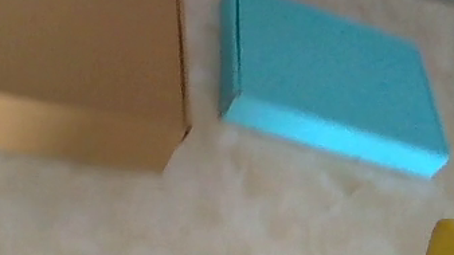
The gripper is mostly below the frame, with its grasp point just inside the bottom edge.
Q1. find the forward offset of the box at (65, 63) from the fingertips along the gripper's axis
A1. 0.218 m

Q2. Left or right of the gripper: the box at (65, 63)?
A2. left

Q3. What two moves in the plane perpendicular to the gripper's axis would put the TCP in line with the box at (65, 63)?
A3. left by 0.060 m and down by 0.077 m

